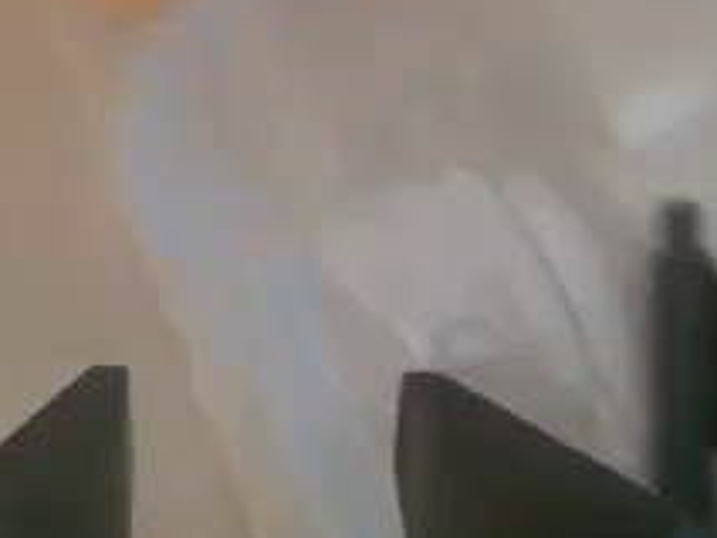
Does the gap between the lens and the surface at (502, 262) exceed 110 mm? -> yes
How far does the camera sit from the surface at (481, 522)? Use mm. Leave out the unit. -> 91
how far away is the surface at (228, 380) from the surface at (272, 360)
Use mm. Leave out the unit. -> 10
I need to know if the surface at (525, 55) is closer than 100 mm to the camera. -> no
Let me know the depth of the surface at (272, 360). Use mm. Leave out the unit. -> 223
